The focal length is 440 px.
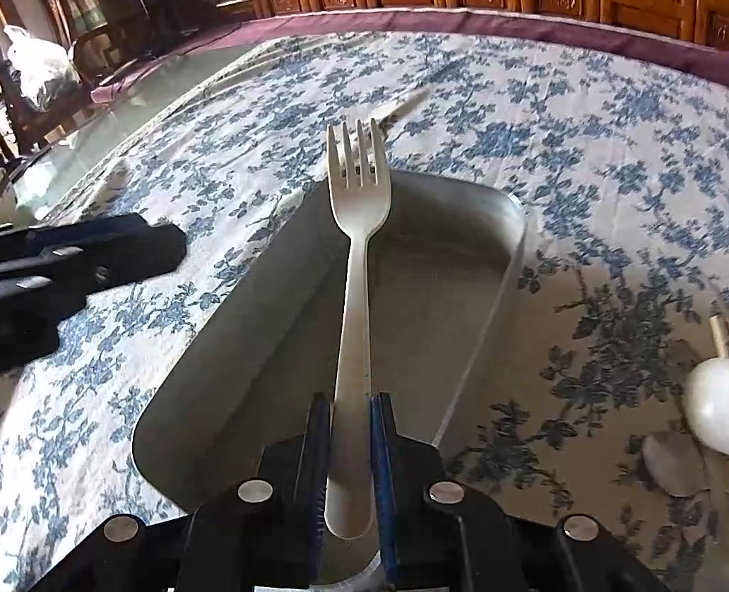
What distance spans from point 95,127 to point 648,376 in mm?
847

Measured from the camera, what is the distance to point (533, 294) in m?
0.242

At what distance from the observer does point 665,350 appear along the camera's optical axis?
0.657ft

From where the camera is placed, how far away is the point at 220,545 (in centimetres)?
6.2

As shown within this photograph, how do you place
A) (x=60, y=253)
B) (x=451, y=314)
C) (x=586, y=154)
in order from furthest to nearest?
(x=586, y=154) → (x=451, y=314) → (x=60, y=253)

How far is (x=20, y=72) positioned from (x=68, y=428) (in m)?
1.876

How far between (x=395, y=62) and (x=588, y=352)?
0.443 m

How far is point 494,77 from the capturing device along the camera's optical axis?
1.414 ft

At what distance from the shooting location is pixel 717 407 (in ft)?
0.499

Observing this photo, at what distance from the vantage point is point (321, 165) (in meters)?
0.365

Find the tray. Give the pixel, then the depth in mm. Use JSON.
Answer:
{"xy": [482, 284], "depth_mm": 251}

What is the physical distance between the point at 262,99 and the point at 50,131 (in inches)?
55.48

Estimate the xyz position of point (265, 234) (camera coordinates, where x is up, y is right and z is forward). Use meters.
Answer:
(0.047, -0.074, 0.319)

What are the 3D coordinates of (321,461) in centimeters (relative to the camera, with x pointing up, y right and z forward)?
(-3.7, -0.9, 9.1)

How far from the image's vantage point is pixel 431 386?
0.714 feet

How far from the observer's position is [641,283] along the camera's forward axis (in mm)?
230

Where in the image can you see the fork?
[356,277]

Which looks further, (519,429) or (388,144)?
(388,144)

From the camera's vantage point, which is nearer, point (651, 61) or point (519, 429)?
point (519, 429)
